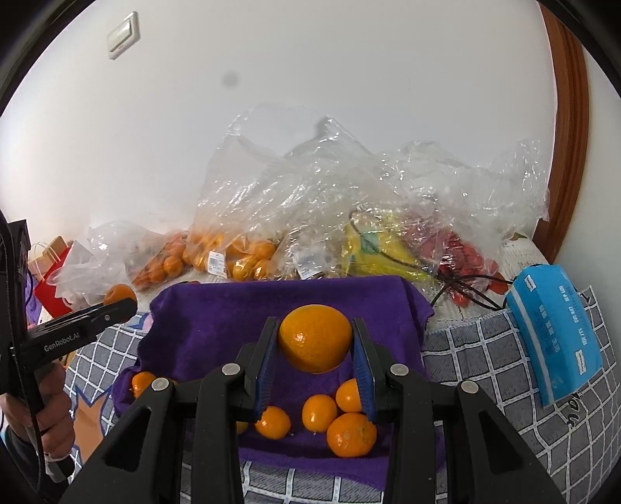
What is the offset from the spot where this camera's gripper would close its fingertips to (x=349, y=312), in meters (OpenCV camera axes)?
(0.041, 0.021, 0.151)

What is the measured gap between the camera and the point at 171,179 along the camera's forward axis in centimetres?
37.7

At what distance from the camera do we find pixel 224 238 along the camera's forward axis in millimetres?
366

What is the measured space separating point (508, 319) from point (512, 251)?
168 mm

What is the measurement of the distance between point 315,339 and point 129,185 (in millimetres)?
536

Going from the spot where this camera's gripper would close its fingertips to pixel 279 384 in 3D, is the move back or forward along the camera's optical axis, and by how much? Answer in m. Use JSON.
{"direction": "forward", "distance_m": 0.098}

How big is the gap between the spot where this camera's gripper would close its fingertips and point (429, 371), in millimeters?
157

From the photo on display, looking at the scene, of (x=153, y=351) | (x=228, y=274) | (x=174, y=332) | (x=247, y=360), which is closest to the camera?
(x=247, y=360)

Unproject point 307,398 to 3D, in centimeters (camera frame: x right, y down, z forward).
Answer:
(-0.8, 13.4, 21.2)

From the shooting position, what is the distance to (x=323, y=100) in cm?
28.1

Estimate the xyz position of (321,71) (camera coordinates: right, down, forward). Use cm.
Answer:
(1.0, -26.6, 25.3)

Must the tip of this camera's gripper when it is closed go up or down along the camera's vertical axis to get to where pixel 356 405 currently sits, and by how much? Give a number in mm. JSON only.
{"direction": "down", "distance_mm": 83}

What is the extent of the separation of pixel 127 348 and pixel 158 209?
0.291 m

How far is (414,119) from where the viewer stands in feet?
0.924

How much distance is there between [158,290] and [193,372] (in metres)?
0.214

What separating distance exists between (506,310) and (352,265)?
211 mm

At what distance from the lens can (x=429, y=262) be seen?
271 mm

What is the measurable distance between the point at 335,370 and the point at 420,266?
16.2cm

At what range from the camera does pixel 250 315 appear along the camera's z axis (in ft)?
0.997

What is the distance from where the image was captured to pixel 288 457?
0.476 feet

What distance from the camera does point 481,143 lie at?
28.0 centimetres

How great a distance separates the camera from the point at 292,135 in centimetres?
32.0

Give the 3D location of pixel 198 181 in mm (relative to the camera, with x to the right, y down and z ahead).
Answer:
(-209, -149, 377)

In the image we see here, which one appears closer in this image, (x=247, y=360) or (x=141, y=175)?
(x=247, y=360)

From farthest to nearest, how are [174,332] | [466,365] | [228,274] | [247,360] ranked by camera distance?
1. [228,274]
2. [174,332]
3. [466,365]
4. [247,360]

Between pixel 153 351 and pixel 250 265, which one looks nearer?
pixel 153 351

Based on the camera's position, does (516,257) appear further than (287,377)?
Yes
